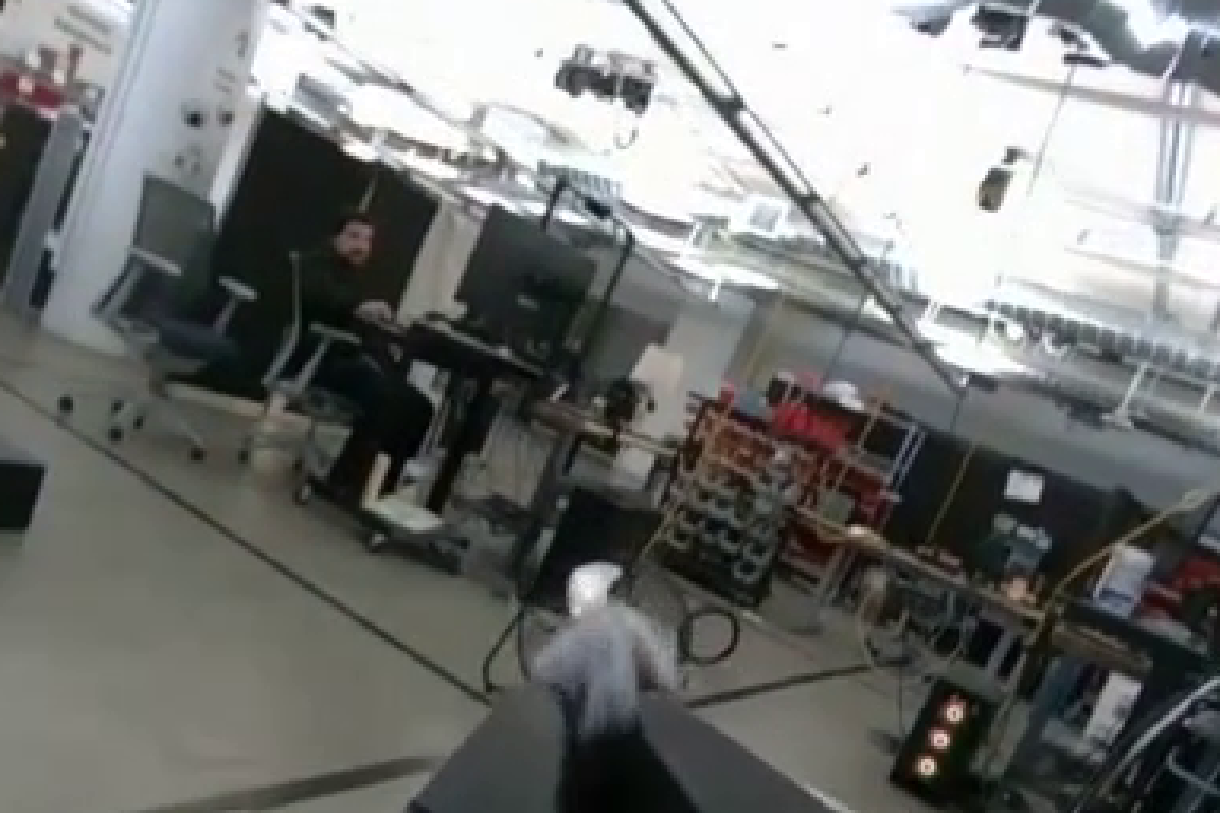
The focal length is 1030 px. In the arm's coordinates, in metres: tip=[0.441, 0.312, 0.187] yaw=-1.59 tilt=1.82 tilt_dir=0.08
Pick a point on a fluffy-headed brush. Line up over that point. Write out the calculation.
Fluffy-headed brush: pixel (598, 646)
Spot straight below the gripper: (609, 732)
Gap right in the picture ≈ -0.005 m
Gap up in the picture ≈ -0.003 m
Picture right, in the arm's axes = (cos(yaw), sin(yaw)) = (cos(-1.59), sin(-1.59)) = (-0.019, -1.000)
Picture up, in the arm's axes = (-sin(yaw), cos(yaw)) = (1.000, -0.019)
Move = gap right * picture right + gap up * picture up = -0.005 * (-0.019, -1.000) + (-0.003) * (1.000, -0.019) = (-0.003, 0.005) m
Goal = tip + move = (0.441, 0.312) + (-0.003, 0.005) = (0.438, 0.317) m
Distance to move = sqrt((-0.003)^2 + 0.005^2) = 0.006 m
Lined up to begin with (within 0.02 m)? 0.006 < 0.02, so yes
